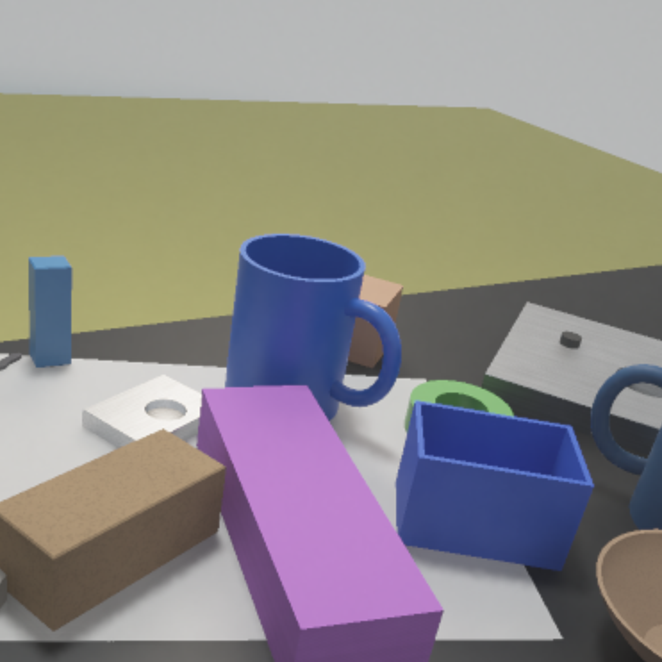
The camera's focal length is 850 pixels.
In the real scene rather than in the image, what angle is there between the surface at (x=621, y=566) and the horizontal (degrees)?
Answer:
50 deg.
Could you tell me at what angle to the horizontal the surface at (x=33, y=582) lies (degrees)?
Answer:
90 deg.
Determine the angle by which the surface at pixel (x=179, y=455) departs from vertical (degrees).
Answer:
90 deg.
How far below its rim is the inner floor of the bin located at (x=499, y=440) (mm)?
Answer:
48 millimetres.
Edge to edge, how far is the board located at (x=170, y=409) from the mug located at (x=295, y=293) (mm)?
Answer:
13 millimetres.
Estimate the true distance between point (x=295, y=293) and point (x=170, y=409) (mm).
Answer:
99 millimetres.
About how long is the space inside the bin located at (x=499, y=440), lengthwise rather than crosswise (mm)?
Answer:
75 millimetres.
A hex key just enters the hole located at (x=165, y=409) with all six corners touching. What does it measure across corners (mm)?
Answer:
23 millimetres.
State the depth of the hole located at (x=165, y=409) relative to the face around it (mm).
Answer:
6 millimetres.
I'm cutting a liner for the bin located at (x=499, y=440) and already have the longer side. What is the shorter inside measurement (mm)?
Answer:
48 millimetres.
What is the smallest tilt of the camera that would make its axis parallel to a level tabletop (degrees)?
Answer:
25 deg.
